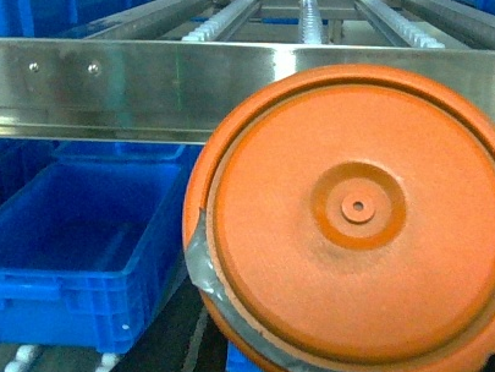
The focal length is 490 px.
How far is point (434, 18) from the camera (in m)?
0.841
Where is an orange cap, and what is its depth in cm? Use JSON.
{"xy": [370, 207], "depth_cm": 6.7}
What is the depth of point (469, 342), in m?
0.064
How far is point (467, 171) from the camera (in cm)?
6.8
